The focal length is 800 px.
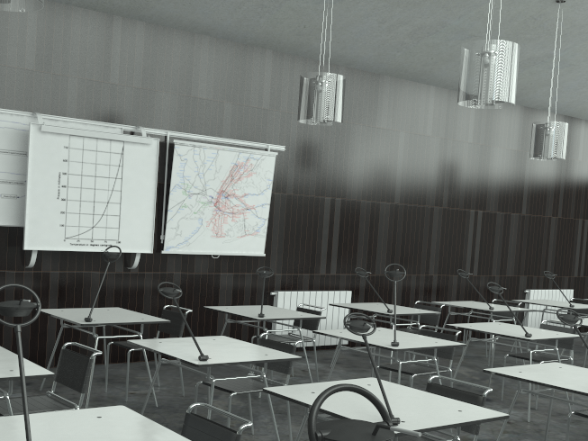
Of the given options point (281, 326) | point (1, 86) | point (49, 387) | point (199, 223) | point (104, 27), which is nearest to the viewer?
point (49, 387)

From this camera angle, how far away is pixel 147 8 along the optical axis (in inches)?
296

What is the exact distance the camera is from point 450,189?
33.6 feet

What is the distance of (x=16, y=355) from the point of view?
13.8ft

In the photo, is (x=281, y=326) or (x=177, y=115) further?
(x=281, y=326)

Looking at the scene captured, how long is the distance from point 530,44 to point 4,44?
562 cm

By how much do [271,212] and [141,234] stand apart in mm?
1637

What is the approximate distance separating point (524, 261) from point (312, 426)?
419 inches

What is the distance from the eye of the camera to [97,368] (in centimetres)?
736

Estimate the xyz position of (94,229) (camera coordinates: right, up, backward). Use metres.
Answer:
(-1.78, -0.08, -7.23)

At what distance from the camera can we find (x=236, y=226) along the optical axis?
8252 mm

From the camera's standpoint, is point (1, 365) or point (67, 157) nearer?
point (1, 365)

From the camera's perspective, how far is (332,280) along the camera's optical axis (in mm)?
9158

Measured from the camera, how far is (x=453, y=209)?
10.3 m

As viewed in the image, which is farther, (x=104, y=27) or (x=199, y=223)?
(x=199, y=223)

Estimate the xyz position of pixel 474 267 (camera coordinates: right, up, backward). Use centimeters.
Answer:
(243, -63, -1060)

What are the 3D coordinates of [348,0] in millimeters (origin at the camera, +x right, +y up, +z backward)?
(530, 2105, -7757)

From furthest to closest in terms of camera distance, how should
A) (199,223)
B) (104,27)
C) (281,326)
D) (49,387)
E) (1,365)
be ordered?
1. (281,326)
2. (199,223)
3. (104,27)
4. (49,387)
5. (1,365)

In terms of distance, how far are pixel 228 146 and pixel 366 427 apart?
7297mm

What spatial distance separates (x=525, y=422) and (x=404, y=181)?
168 inches

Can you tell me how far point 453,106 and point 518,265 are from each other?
254cm

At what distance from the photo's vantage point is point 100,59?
7.48 m

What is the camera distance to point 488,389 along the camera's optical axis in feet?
12.2
